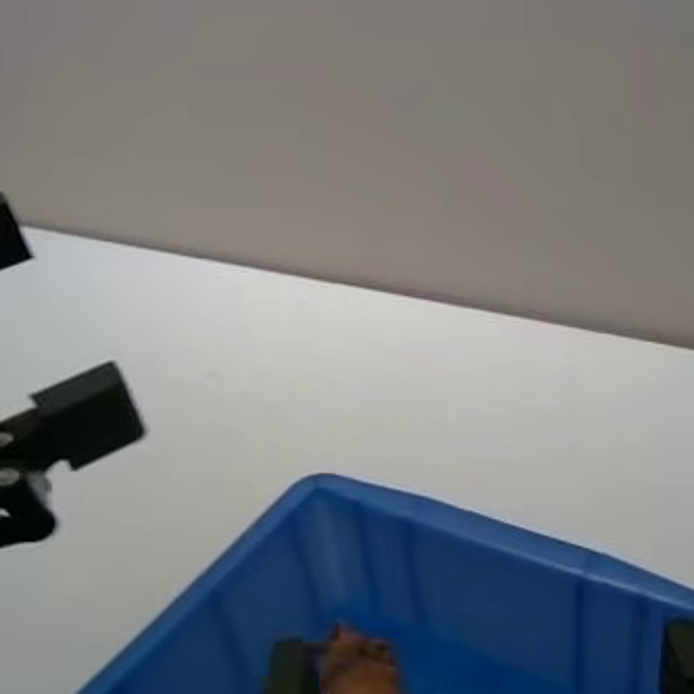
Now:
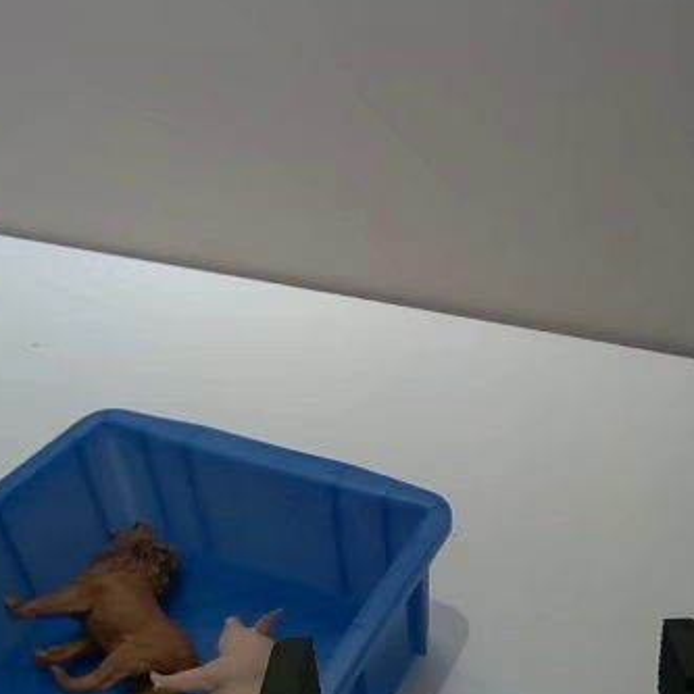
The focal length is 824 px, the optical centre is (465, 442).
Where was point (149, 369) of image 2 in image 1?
[335, 407]
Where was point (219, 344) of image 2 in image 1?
[405, 378]
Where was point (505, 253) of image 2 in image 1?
out of view
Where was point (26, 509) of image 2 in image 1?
[242, 591]
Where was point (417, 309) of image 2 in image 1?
[612, 336]
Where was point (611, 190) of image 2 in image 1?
out of view
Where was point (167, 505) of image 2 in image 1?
[379, 578]
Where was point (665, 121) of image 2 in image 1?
out of view
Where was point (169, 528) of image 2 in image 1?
[379, 601]
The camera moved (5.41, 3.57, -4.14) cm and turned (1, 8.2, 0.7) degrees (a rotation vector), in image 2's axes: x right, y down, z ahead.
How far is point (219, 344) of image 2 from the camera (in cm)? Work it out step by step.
Match in image 1: (405, 378)
Lens distortion: small
With the camera's turn undone = (405, 378) rotated by (-1, -8.2, -0.7) degrees = (284, 393)
Parallax in x = 284 - 219 = 65 px
Pixels from centre = 284 - 465 = -181 px
Depth = (focal length * move right - pixels from centre * move ahead) / parallax = (824 * 5.41 - (-181) * (-4.14)) / 65 = (4457.84 - 749.34) / 65 = 3708.5 / 65 = 57.1 cm
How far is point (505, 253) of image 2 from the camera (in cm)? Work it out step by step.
Match in image 1: out of view, so can't triangulate
Depth: about 57.0 cm
